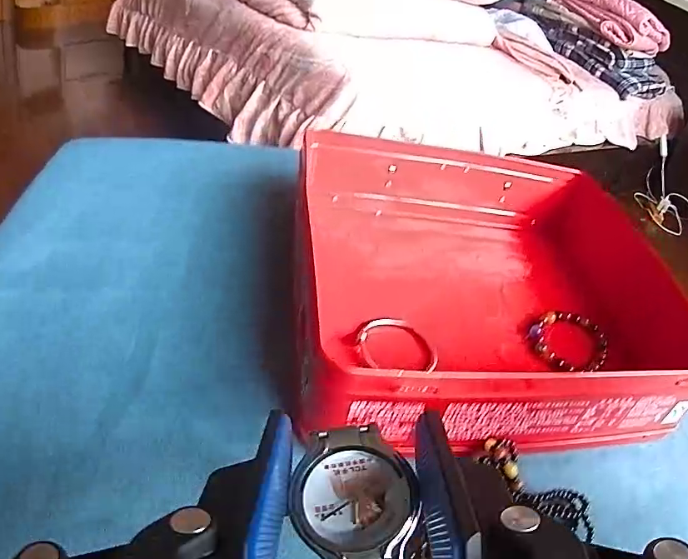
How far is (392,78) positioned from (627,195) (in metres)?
1.41

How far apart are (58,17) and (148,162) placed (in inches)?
119.06

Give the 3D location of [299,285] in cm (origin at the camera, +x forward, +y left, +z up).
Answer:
(28.4, 2.5, -0.3)

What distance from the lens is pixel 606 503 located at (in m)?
0.23

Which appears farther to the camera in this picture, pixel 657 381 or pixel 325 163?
pixel 325 163

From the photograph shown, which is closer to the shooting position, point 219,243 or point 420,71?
point 219,243

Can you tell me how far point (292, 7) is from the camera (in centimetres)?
105.7

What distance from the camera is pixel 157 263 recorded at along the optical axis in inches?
12.50

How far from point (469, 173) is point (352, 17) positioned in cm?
82.3

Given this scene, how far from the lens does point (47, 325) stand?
261mm

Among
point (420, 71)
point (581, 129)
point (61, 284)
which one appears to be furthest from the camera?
point (581, 129)

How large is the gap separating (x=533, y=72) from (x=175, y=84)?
1049mm

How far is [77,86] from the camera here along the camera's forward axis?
1.88 metres

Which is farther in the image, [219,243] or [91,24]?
[91,24]

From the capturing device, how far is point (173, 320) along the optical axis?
0.28 metres

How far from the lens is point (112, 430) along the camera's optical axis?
0.727 ft

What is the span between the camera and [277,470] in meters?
0.09

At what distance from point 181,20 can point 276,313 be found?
4.740 ft

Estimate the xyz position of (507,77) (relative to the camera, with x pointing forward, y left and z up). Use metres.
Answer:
(1.180, -0.412, 0.515)

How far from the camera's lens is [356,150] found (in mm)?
371

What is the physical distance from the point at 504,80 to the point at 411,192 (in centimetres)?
94.0

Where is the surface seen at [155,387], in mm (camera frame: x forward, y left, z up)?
(247, 97, -55)

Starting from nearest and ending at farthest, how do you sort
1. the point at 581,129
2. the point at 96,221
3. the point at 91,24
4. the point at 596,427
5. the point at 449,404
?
the point at 449,404 < the point at 596,427 < the point at 96,221 < the point at 581,129 < the point at 91,24
